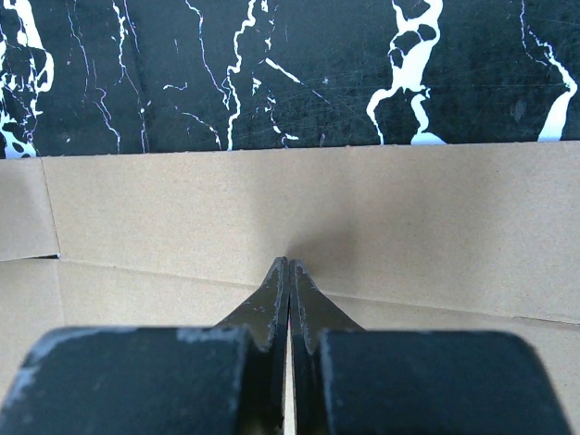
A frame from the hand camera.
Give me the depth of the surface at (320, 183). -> Roughly 14.1 cm
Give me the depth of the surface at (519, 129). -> Roughly 11.5 cm
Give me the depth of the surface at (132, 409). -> Roughly 3.0 cm
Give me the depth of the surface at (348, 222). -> Roughly 13.9 cm
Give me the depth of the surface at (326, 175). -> Roughly 13.9 cm
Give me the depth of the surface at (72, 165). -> Roughly 19.0 cm
